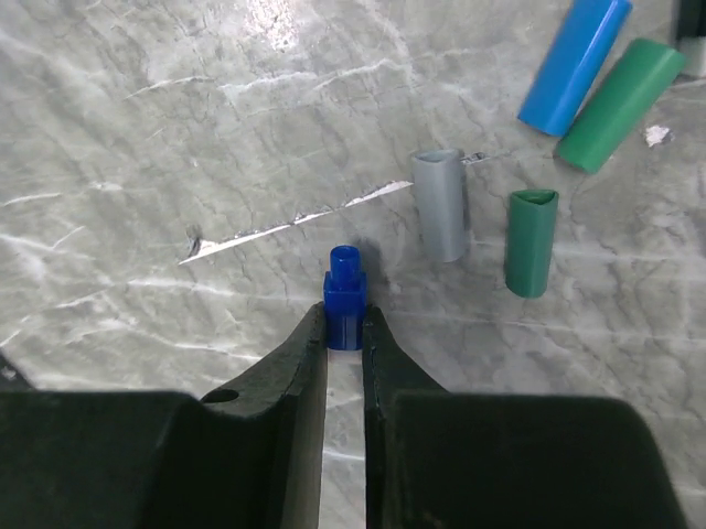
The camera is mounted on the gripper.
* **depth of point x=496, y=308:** 0.143 meters
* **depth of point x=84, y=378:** 0.187 meters
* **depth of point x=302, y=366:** 0.092 meters
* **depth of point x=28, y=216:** 0.150 meters
